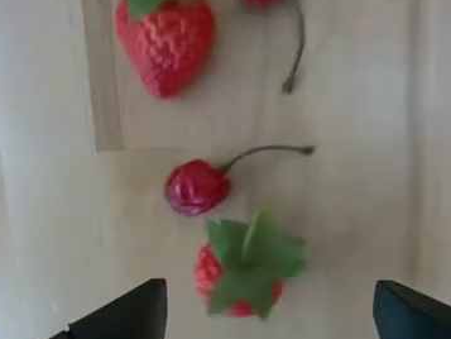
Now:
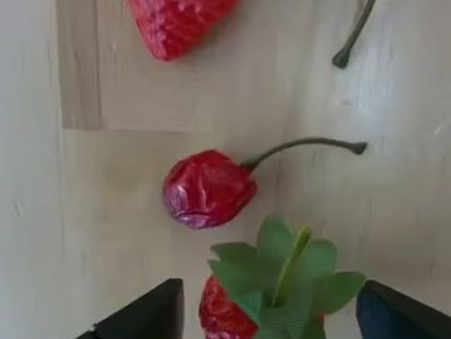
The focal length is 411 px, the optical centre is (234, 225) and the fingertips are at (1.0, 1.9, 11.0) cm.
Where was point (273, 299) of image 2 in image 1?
[242, 260]
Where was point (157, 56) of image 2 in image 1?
[156, 97]
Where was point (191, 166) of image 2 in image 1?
[182, 171]
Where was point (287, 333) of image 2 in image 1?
[255, 285]
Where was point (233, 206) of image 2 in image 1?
[213, 198]
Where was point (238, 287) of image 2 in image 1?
[219, 252]
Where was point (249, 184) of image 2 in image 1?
[224, 181]
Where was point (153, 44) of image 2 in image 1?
[152, 90]
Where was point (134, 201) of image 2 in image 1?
[147, 201]
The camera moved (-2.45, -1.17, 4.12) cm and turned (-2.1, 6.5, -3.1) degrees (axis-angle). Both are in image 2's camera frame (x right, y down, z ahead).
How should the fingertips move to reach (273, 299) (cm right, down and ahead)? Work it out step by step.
Match in image 1: (242, 260)
Lens distortion: small
Corrected for the turn = (242, 260) rotated by (2.1, -6.5, 3.1) degrees = (194, 244)
Shift in x = 194 - 273 = -79 px
Pixels from centre = 194 - 234 = -40 px
Depth = (focal length * move right - pixels from centre * move ahead) / shift = (411 * (-2.45) - (-40) * 4.12) / (-79) = (-1006.95 - (-164.8)) / (-79) = -842.15 / (-79) = 10.7 cm
Right of the camera = (x - centre x) * depth / focal length = (273 - 234) * 10.7 / 411 = 1.0 cm
Down from the camera = (y - centre y) * depth / focal length = (299 - 225) * 10.7 / 411 = 1.9 cm
From the fingertips = (right, down, depth) - fingertips = (1.0, 1.9, 10.7) - (1.0, 1.9, 11.0) = (0.0, 0.0, -0.3) cm
Between the fingers? yes
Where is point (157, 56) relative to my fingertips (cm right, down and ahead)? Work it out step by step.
Match in image 1: (156, 97)
Lens distortion: small
Corrected for the turn = (156, 97) rotated by (2.1, -6.5, 3.1) degrees = (113, 71)
Shift in x = 113 - 157 = -44 px
Pixels from centre = 113 - 234 = -121 px
Depth = (focal length * move right - pixels from centre * move ahead) / shift = (411 * (-2.45) - (-121) * 4.12) / (-44) = (-1006.95 - (-498.52)) / (-44) = -508.43 / (-44) = 11.6 cm
Right of the camera = (x - centre x) * depth / focal length = (157 - 234) * 11.6 / 411 = -2.2 cm
Down from the camera = (y - centre y) * depth / focal length = (56 - 225) * 11.6 / 411 = -4.8 cm
From the fingertips = (right, down, depth) - fingertips = (-2.2, -4.8, 11.6) - (1.0, 1.9, 11.0) = (-3.2, -6.7, 0.6) cm
Between the fingers? no
